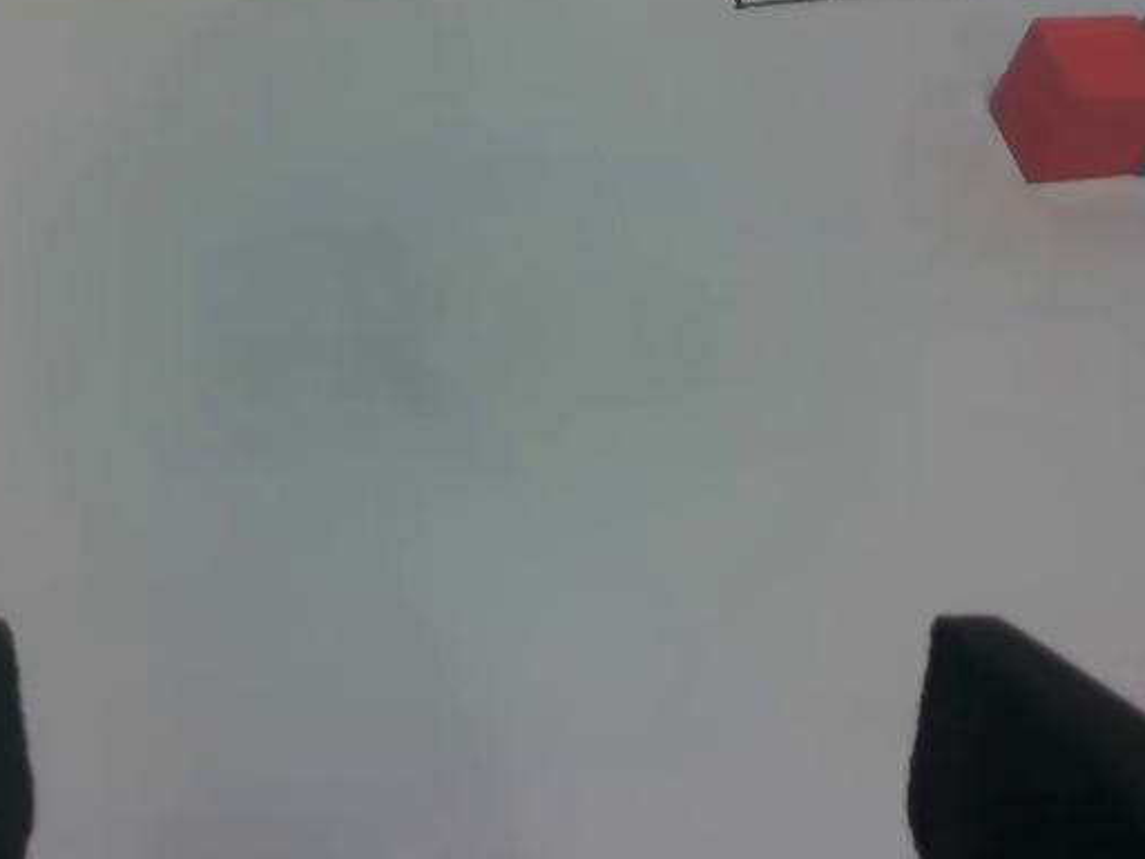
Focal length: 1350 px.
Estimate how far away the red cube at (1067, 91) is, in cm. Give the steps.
Actual size ≈ 5.7 cm
Edge pixels: (1067, 16), (1067, 181)
Apparent size = 181 - 16 = 165 px
Distance = focal length × actual size / apparent size = 1350 × 5.7 / 165 = 46.6 cm
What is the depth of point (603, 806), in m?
0.35
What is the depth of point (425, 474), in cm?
40.5
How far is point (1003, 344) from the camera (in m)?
0.43
